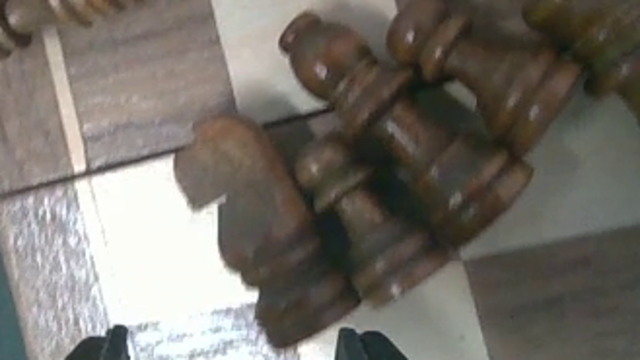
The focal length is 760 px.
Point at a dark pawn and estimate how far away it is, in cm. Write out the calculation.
Location: (522, 86)
Edge pixels: (407, 5), (555, 115)
Span in the image = √((555 − 407)² + (115 − 5)²) = 184 px
Physical span ≈ 2.7 cm
Depth = focal length × physical span ÷ span in the image = 760 × 2.7 ÷ 184 = 11.2 cm
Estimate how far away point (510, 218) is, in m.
0.121
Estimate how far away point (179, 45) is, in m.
0.138
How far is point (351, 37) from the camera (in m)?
0.117
